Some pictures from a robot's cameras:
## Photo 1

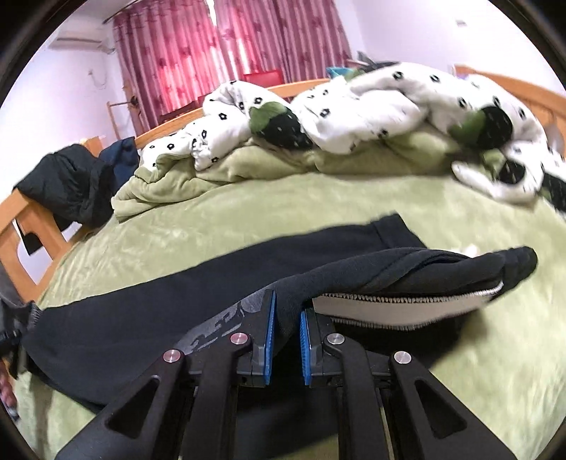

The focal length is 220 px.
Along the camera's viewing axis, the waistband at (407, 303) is 10.9 centimetres out.
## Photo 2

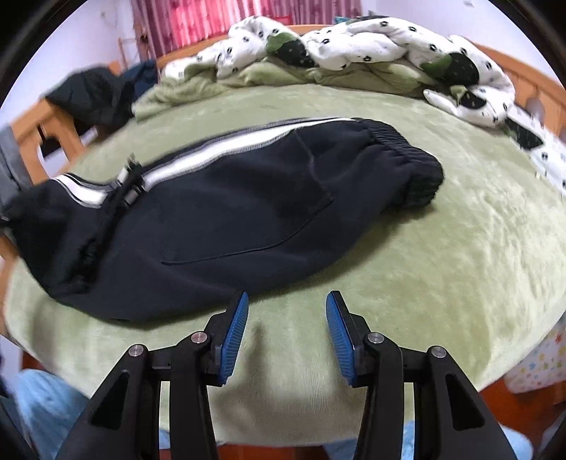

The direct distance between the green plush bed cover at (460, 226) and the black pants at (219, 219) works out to 25.8 centimetres.
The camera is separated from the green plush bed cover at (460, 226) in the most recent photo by 18.3 centimetres.
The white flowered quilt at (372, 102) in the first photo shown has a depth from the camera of 37.9 centimetres.
